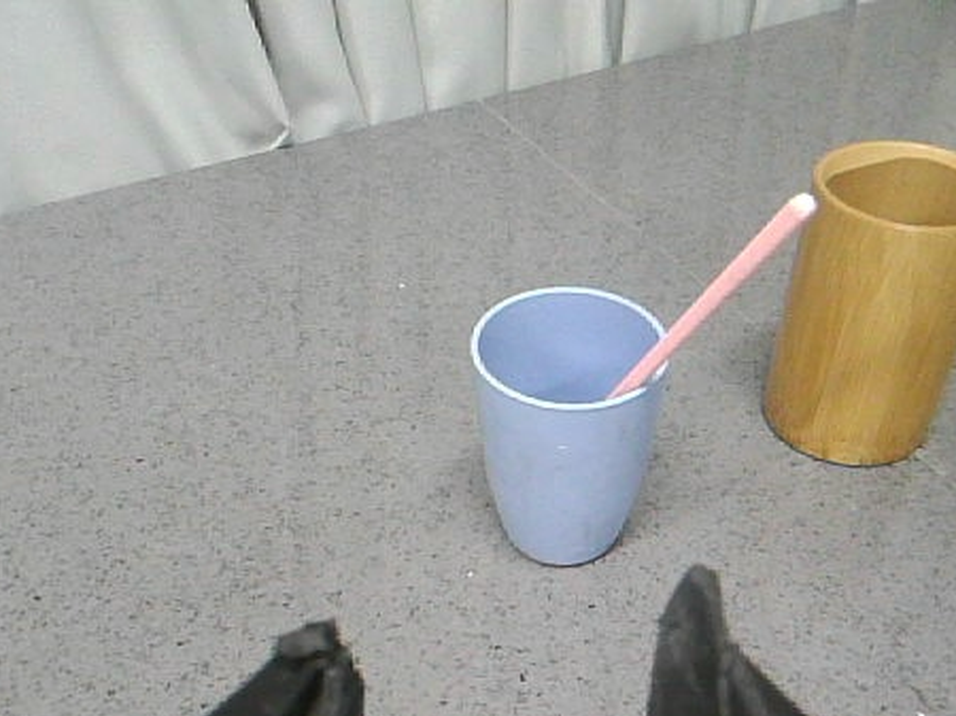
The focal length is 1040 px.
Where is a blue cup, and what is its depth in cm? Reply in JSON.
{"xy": [568, 419], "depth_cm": 38.4}
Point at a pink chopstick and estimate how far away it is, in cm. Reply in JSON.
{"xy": [712, 292], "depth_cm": 34.2}
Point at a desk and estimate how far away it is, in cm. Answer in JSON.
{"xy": [162, 423], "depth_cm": 53.6}
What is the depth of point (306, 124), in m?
0.755
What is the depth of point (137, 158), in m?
0.711
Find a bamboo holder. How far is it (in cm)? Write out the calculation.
Location: (880, 296)
Edge pixels: (822, 456), (926, 144)
Span in the image = sqrt((926 - 822)**2 + (456 - 144)**2) = 329 px
True span ~ 14.9 cm
Depth = focal length * true span / span in the image = 1040 * 14.9 / 329 = 47.1 cm
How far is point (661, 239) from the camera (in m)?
0.664
